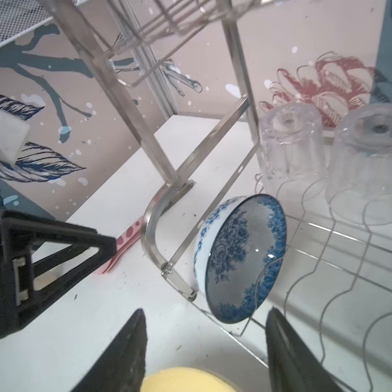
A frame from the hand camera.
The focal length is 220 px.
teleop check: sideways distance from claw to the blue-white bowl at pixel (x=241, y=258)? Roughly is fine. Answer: 4 centimeters right
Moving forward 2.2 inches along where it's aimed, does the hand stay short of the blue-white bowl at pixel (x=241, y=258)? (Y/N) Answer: Y
